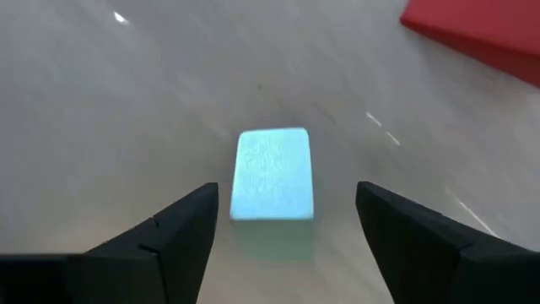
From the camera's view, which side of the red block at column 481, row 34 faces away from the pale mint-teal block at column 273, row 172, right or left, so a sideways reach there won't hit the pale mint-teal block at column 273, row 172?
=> right
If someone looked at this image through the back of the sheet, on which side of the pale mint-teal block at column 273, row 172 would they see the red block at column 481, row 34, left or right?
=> left
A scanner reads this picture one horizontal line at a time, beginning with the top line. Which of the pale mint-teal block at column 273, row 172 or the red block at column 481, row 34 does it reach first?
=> the red block
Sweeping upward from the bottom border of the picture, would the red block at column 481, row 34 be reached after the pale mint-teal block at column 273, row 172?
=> yes
